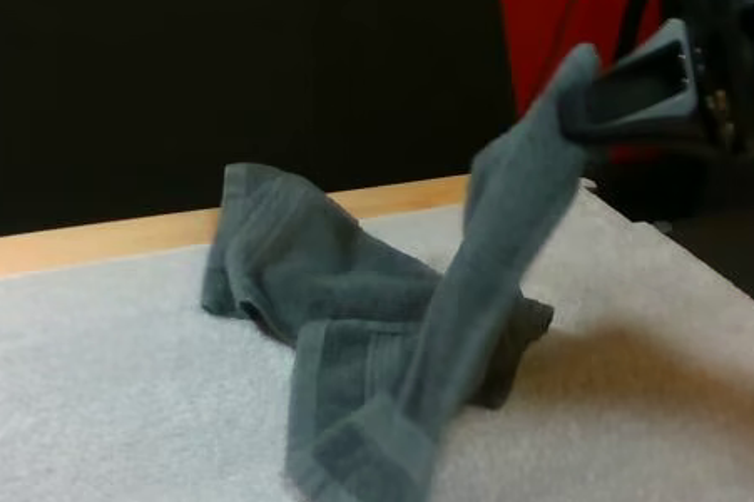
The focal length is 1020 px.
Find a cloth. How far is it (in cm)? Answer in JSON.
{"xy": [397, 347], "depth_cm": 67.0}
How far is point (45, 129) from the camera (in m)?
0.920
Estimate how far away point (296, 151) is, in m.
1.069
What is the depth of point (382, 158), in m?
1.142
